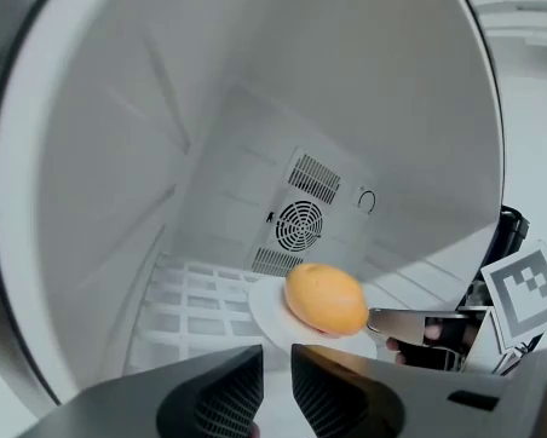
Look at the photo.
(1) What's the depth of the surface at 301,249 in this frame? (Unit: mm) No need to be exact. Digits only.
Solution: 287
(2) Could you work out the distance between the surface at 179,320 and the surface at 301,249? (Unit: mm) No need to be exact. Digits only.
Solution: 210
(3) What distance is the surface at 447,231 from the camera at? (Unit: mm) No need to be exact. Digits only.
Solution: 222
